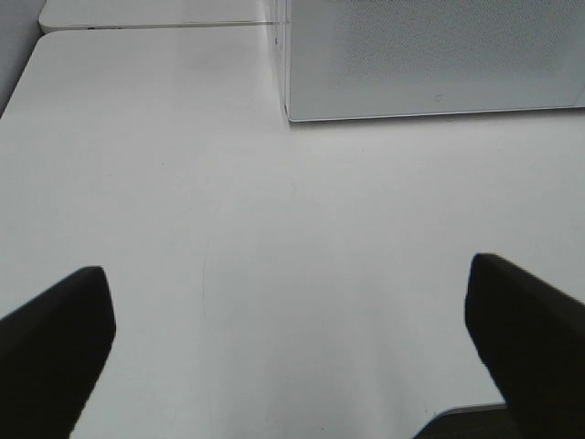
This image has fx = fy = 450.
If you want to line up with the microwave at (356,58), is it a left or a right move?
Right.
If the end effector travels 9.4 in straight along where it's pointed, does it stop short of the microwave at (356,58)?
Yes.
